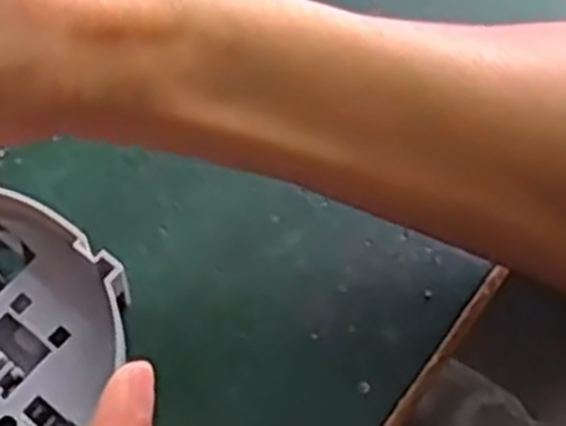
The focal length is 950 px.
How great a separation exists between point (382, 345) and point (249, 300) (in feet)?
0.143

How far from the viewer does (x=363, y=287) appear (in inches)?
12.15

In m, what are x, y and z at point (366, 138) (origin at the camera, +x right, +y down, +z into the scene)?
(0.019, -0.017, 0.216)

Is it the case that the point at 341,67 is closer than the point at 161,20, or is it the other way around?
the point at 161,20

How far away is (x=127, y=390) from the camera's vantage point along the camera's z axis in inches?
9.90

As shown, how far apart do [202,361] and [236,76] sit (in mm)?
123

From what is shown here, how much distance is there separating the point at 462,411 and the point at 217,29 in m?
0.406

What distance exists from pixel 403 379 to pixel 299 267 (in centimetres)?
4.8

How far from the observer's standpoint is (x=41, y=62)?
0.171m

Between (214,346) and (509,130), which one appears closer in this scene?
(509,130)

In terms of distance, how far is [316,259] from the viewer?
31.1cm

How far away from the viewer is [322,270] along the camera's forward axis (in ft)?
1.016

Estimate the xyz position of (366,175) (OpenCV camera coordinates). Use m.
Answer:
(0.019, -0.009, 0.223)

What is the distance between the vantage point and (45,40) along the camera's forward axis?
0.168m

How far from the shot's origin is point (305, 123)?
0.687 feet

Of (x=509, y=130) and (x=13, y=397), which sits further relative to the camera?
(x=13, y=397)

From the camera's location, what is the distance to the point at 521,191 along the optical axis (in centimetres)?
23.7

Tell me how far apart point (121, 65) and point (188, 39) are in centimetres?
1.5

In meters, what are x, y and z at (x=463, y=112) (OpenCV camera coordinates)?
(0.041, -0.023, 0.220)

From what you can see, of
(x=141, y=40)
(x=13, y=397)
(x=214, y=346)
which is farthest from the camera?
(x=214, y=346)

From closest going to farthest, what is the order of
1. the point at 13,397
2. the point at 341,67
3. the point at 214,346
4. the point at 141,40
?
the point at 141,40 < the point at 341,67 < the point at 13,397 < the point at 214,346

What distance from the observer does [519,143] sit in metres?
0.228

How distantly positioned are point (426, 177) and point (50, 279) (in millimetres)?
120
